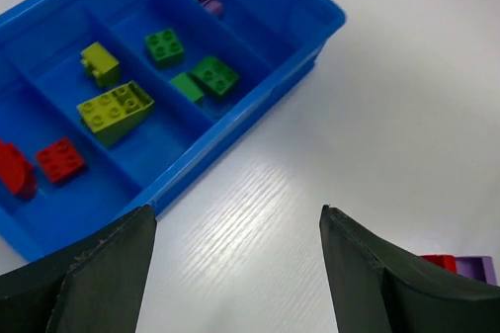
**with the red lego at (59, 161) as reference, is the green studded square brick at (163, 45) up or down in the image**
up

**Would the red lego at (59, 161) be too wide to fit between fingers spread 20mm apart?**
yes

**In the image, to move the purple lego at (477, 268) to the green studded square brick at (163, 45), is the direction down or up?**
up

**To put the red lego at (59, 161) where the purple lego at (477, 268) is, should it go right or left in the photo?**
right

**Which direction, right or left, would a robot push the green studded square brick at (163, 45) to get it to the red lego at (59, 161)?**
left

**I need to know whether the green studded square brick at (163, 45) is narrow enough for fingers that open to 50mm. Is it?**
yes

